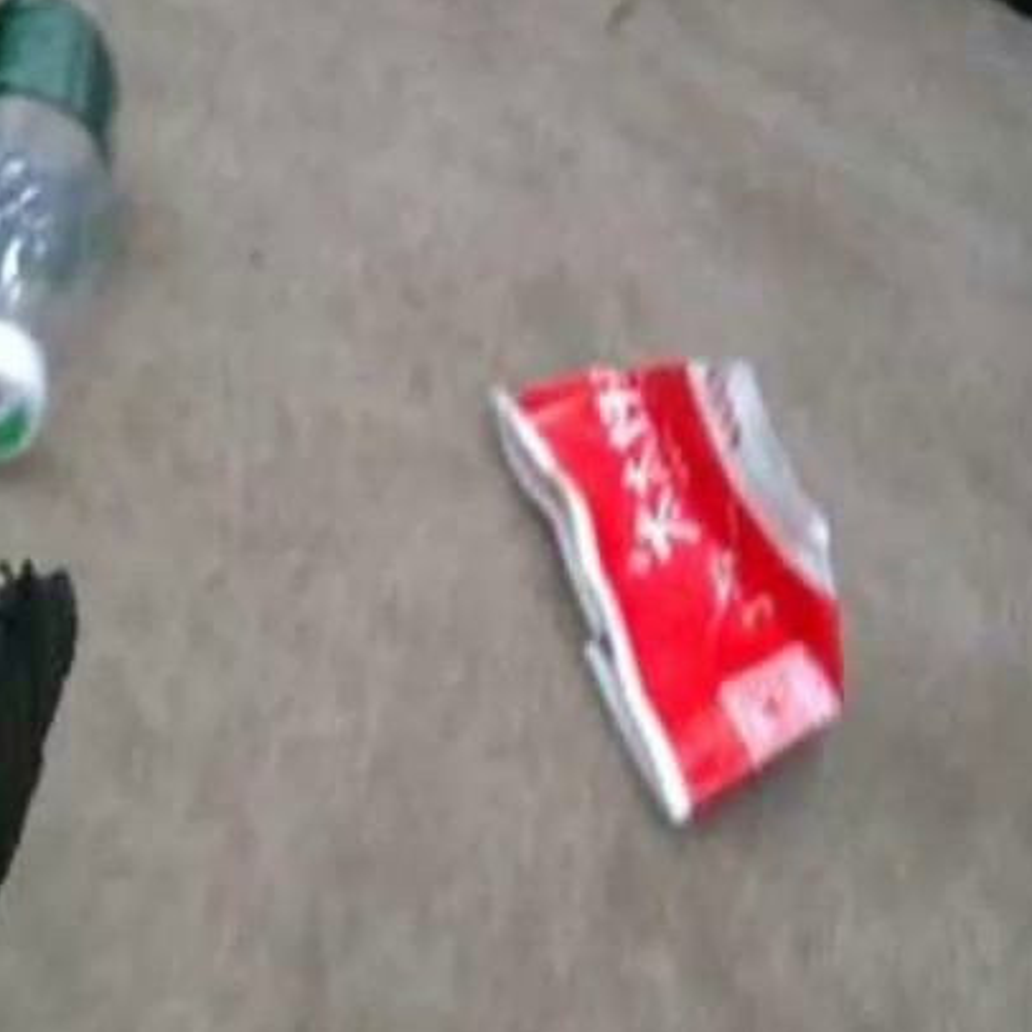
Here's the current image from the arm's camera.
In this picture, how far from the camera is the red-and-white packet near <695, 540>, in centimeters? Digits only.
45.5
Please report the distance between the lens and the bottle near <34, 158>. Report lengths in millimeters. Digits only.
419
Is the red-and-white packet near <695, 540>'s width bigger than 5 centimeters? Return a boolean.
true
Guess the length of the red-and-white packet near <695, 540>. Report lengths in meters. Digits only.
0.142
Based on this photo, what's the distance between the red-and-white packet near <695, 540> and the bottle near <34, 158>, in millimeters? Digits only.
252
